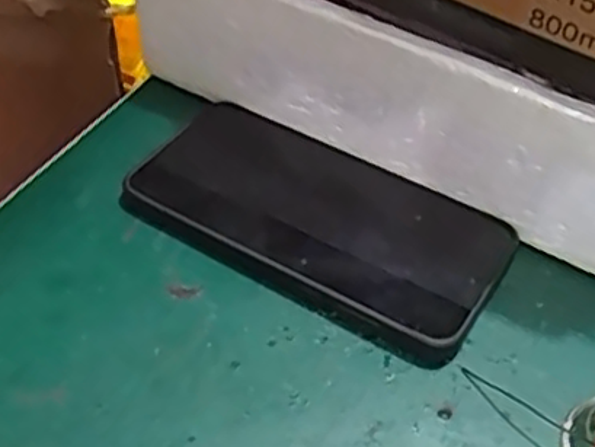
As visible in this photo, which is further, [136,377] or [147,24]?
[147,24]

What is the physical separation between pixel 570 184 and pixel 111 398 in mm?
199

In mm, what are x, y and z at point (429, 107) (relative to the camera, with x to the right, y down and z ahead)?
(56, -49, 349)

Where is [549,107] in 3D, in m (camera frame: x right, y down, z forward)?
(0.098, -0.045, 0.317)

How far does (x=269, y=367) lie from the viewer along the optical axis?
0.322 metres

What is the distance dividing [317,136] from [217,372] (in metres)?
0.132

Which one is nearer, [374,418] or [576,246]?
[374,418]

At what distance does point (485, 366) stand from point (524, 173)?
0.269 ft

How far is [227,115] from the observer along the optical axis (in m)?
0.417

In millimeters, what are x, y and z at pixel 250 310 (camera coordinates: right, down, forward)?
(-19, 36, 340)

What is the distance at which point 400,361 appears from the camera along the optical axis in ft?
1.072

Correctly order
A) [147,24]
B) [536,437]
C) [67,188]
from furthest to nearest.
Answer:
[147,24] → [67,188] → [536,437]

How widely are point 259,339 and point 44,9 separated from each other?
269mm

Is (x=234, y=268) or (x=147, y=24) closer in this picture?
(x=234, y=268)

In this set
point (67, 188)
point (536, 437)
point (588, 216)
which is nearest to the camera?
point (536, 437)

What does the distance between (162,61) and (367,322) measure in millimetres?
181

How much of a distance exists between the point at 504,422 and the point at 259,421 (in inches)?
3.64

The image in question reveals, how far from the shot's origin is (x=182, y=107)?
425 millimetres

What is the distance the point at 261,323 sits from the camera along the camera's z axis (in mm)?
335

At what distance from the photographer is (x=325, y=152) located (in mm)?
399

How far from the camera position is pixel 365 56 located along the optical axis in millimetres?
351

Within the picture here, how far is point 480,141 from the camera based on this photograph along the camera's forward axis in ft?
1.132

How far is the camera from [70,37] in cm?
51.5
